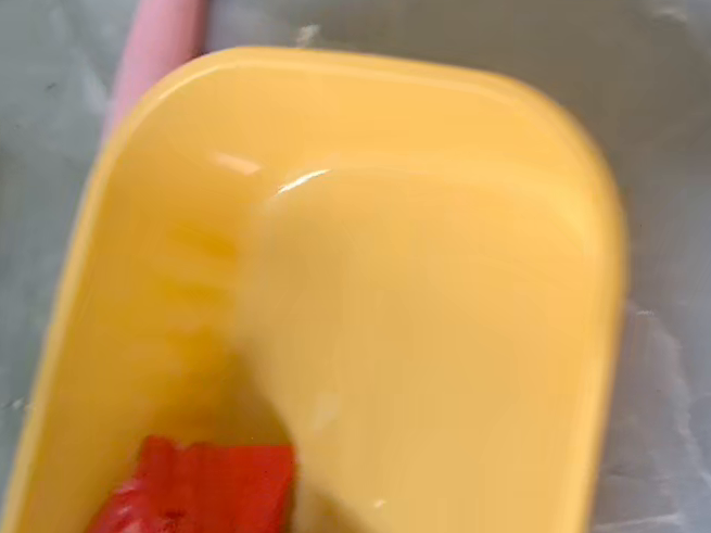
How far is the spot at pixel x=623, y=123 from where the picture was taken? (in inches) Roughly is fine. roughly 9 in
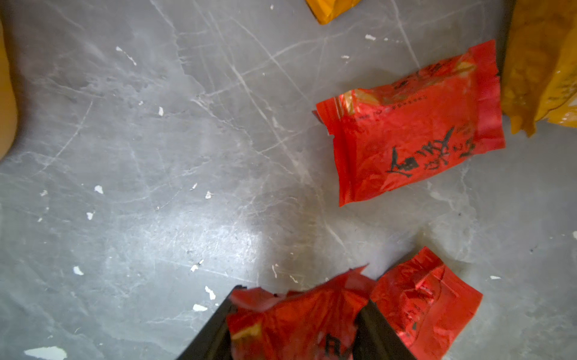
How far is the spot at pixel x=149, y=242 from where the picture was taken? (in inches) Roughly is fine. roughly 5 in
